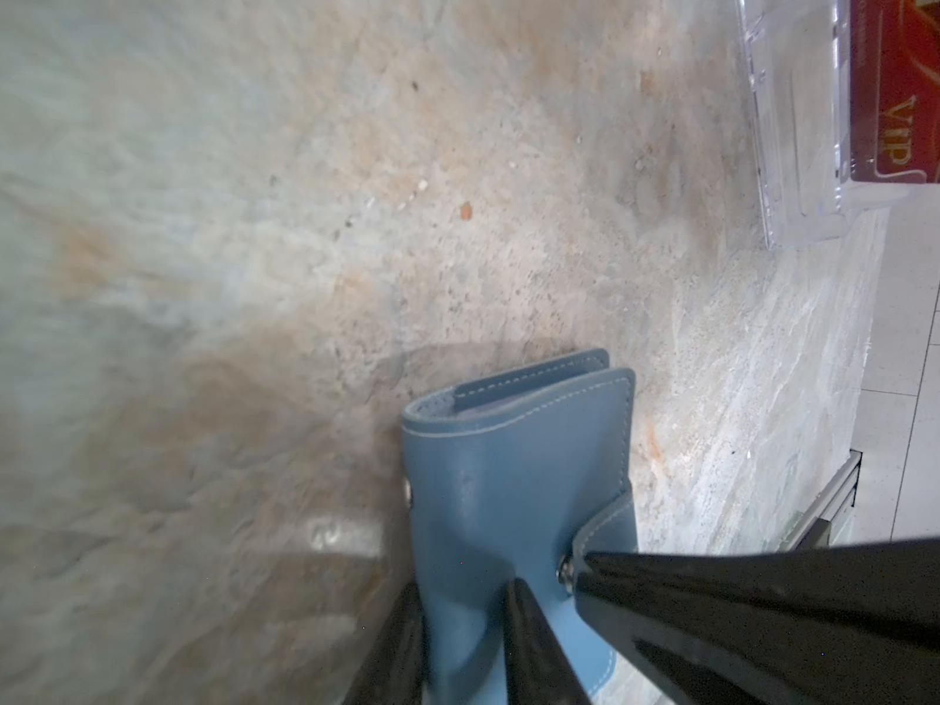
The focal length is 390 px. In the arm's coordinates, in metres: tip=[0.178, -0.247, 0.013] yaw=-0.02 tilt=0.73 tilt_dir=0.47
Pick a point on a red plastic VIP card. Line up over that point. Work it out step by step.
Red plastic VIP card: pixel (928, 121)
Spot straight below the gripper: (460, 603)
Gap right in the image ≈ 0.217 m
Gap up in the image ≈ 0.141 m
Image right, in the arm's axes = (cos(yaw), sin(yaw)) = (cos(-0.02), sin(-0.02)) = (1.000, -0.020)
Image up, in the arm's axes = (-sin(yaw), cos(yaw)) = (0.020, 1.000)
Move = gap right × image right + gap up × image up = 0.217 × (1.000, -0.020) + 0.141 × (0.020, 1.000) = (0.220, 0.137) m
New position = tip + move = (0.178, -0.247) + (0.220, 0.137) = (0.398, -0.110) m
Distance to move = √(0.220² + 0.137²) = 0.259 m
Lined up to begin with (within 0.02 m)? 0.259 ≥ 0.02, so no
